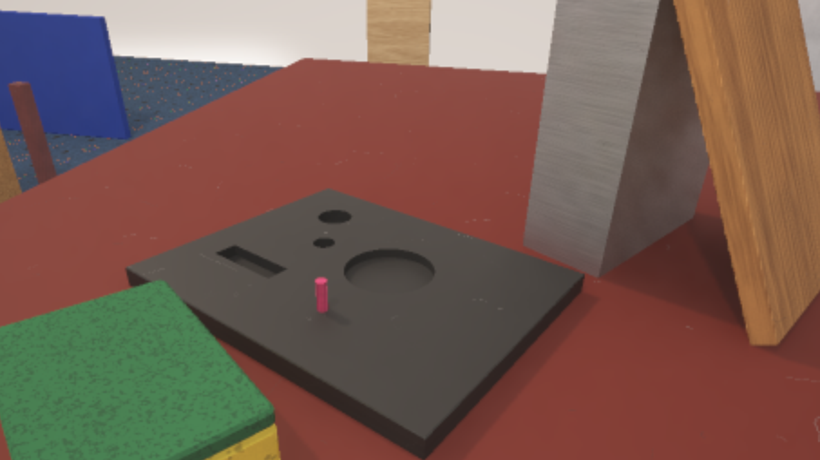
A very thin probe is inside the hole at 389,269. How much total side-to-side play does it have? 4.3 centimetres
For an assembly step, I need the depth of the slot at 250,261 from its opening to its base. 0.6 centimetres
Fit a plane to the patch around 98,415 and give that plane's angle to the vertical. 90 deg
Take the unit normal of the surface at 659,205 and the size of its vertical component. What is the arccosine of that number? 90 deg
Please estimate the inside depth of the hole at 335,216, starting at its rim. 0.6 centimetres
